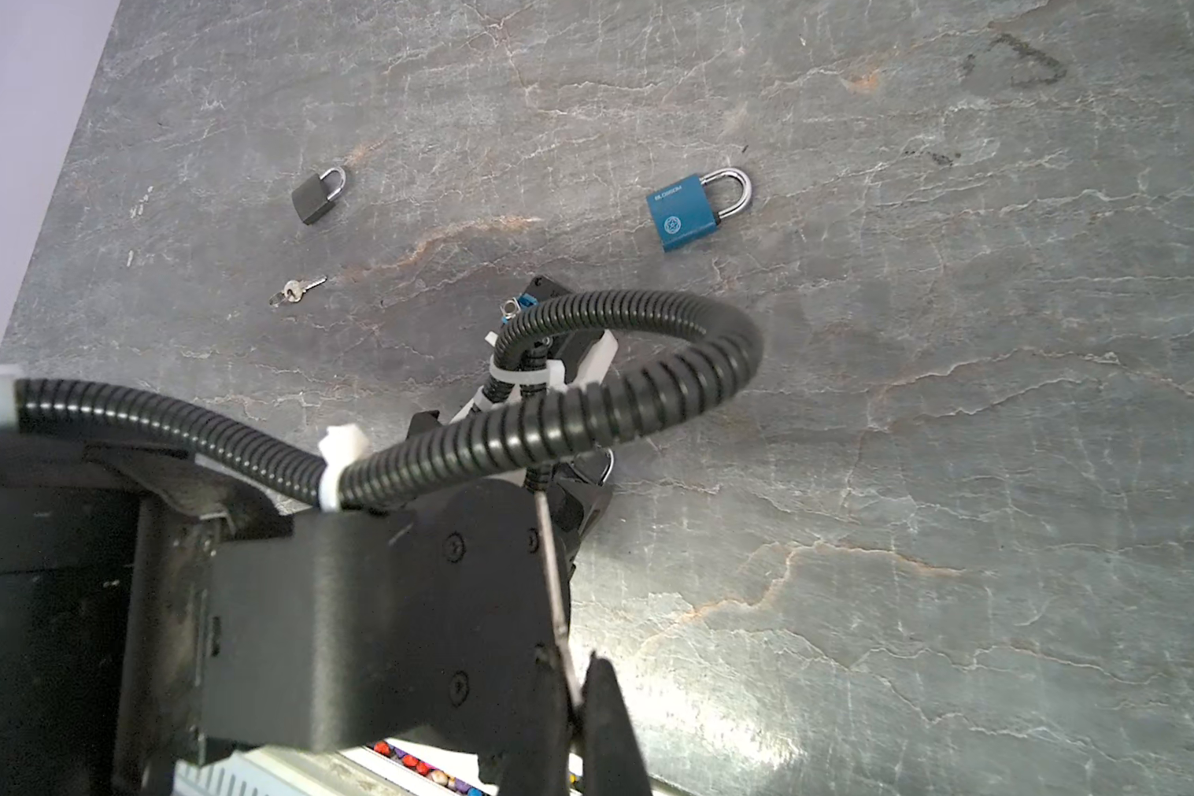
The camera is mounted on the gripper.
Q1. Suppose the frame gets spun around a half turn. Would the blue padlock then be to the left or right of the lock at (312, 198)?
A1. left

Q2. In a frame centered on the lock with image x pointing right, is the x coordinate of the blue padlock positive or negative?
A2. positive

